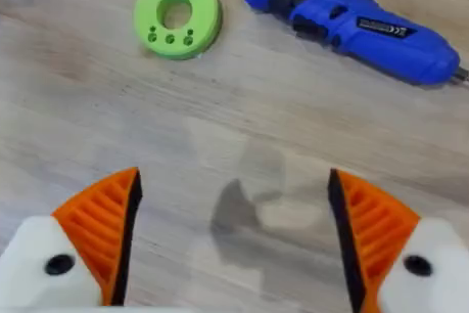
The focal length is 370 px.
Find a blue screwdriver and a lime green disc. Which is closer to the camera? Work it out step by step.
Blue screwdriver: pixel (337, 17), depth ~ 33.7 cm
Lime green disc: pixel (179, 43), depth ~ 37.6 cm
Compare the depths: 33.7 < 37.6
Closer to the camera: blue screwdriver
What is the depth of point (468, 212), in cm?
34.9
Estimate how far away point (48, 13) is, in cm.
42.2
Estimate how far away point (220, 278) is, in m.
0.379
